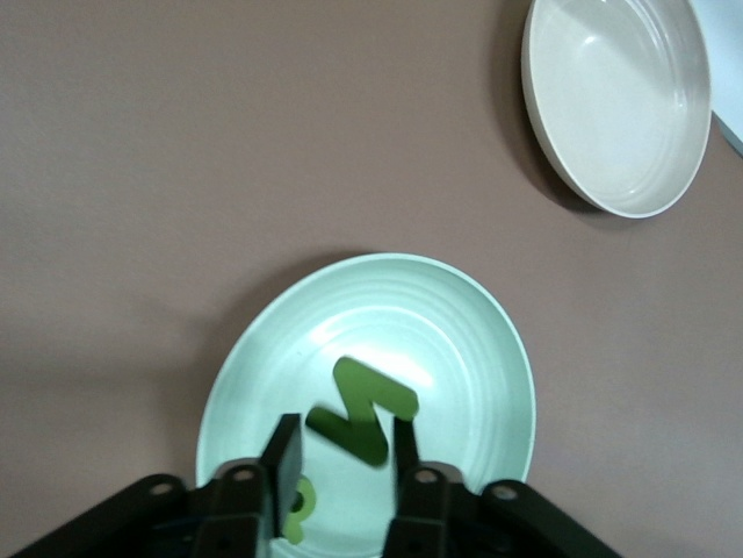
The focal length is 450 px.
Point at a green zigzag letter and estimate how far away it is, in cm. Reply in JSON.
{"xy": [359, 409], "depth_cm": 25.4}
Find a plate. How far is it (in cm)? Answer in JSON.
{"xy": [463, 338], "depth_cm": 27.9}
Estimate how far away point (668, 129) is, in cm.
37.9
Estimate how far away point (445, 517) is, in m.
0.10
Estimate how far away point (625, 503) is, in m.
0.36
